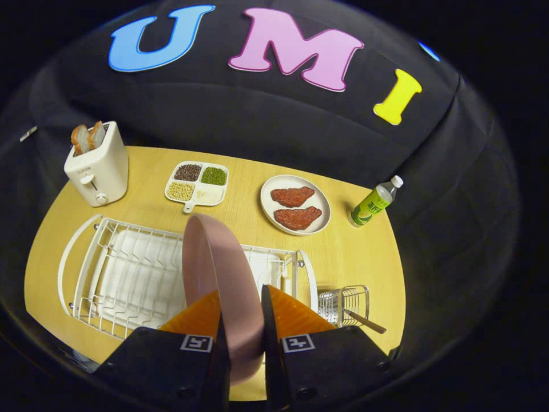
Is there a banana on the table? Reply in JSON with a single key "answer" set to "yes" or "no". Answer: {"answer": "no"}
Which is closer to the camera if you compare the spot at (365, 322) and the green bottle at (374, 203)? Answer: spot at (365, 322)
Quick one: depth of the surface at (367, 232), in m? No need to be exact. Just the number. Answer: 0.52
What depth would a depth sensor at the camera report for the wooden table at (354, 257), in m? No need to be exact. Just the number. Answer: 0.45
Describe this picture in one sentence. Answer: A gripper holds a pink dish over a white dish rack on a light wooden table, with a toaster, a divided tray, a plate of meat and a bottle around it, and large colourful letters on the dark backdrop.
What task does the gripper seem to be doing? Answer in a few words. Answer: Putting a dish in a rack
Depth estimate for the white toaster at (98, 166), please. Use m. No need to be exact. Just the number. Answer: 0.23
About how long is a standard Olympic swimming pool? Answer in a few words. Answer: 50 metres
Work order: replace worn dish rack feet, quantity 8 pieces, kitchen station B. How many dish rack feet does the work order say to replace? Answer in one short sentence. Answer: The work order says to replace 8 pieces.
